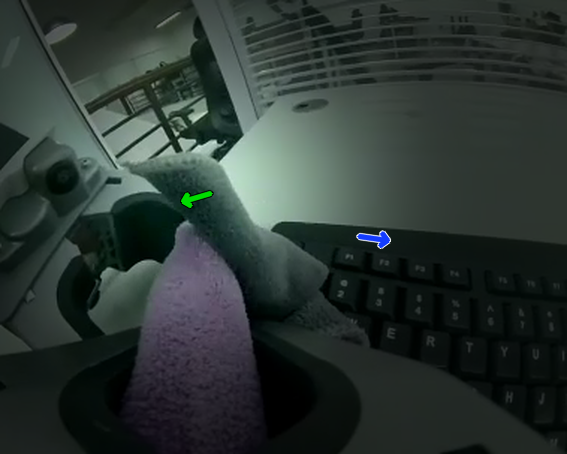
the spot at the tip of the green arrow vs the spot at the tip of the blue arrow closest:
the spot at the tip of the green arrow
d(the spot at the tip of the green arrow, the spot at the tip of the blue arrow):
0.120 metres
